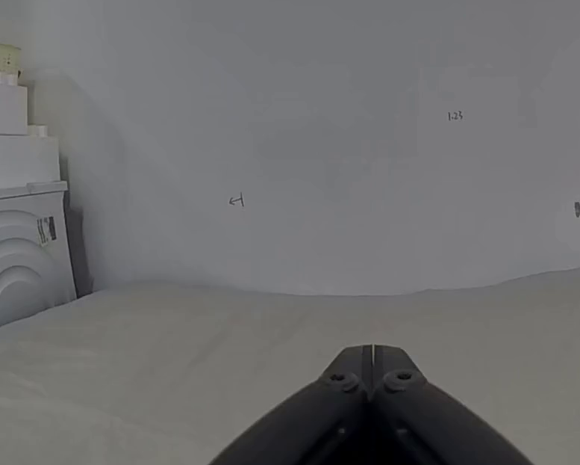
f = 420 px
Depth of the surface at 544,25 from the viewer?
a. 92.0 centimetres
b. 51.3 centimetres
a

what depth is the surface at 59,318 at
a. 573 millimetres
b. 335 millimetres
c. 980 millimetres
c

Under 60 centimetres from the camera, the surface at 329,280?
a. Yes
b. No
b

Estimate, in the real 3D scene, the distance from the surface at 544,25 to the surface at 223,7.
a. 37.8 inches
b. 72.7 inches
a

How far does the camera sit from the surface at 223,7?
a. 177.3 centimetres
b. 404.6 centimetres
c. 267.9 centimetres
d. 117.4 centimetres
d

